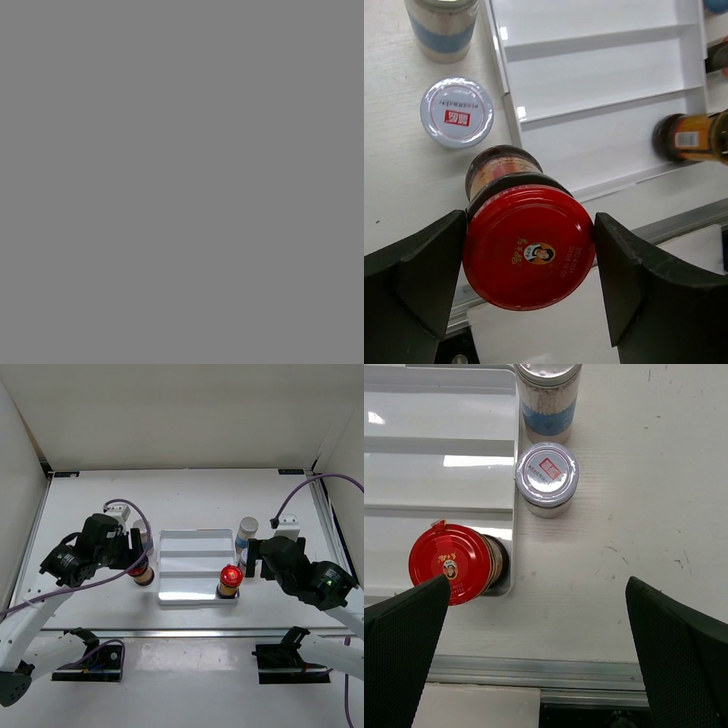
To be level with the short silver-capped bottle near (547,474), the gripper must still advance 15.3 cm.
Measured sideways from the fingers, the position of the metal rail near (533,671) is 1.4 cm left.
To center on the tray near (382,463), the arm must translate left.
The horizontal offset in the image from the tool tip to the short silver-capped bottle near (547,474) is 0.3 cm right.
